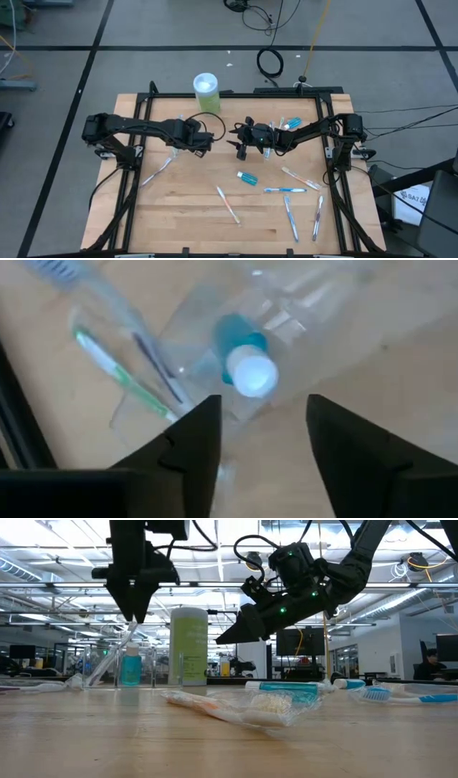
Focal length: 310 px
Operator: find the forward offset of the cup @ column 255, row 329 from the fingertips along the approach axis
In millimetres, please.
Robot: About 133mm.
